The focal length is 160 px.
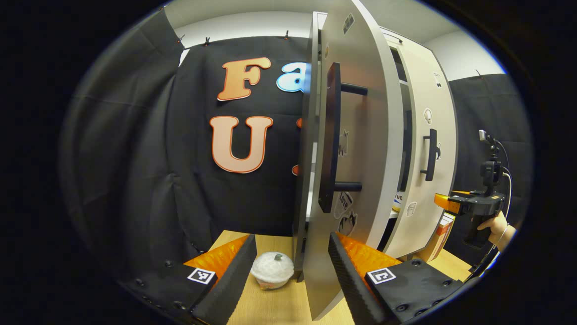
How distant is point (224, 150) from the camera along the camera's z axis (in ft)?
2.349

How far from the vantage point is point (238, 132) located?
708mm

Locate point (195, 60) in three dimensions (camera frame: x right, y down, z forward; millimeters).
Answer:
(-540, -665, 613)

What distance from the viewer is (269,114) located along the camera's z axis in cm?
69.3

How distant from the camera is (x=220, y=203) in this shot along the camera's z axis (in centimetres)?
76.0

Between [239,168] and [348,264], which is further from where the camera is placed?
[239,168]

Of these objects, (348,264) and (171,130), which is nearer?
(348,264)

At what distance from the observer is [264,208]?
2.477 feet

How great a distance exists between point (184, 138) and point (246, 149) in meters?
0.326

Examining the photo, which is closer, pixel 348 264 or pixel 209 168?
pixel 348 264

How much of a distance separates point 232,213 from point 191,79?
84.8 cm

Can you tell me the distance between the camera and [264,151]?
71.5 cm

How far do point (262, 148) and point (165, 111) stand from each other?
1.798 ft

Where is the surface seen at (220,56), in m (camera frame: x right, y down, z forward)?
(-0.395, -0.684, 0.652)

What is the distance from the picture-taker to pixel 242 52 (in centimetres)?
65.8

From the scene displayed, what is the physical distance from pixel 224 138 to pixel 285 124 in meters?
0.294

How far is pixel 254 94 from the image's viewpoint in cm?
68.4

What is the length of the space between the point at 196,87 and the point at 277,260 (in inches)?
36.34

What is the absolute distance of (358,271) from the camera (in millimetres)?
68

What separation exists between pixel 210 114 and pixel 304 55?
60.2 centimetres

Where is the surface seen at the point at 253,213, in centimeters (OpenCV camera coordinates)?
(-18.2, 29.6, 76.2)
